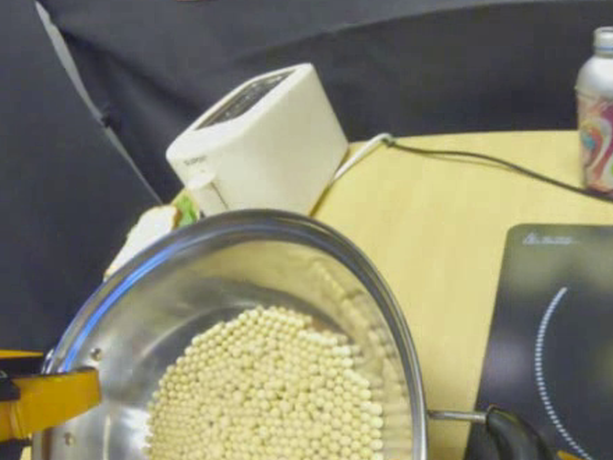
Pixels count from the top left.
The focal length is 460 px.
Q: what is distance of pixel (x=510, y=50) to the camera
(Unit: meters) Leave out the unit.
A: 0.558
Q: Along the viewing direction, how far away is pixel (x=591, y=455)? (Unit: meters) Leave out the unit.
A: 0.182
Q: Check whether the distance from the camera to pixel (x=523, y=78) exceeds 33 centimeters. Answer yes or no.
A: Yes
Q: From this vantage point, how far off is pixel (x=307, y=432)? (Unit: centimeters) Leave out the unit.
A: 21.8
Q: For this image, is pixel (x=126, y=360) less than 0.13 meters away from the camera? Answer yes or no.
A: No
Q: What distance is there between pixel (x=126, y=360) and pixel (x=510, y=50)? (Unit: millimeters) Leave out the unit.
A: 627
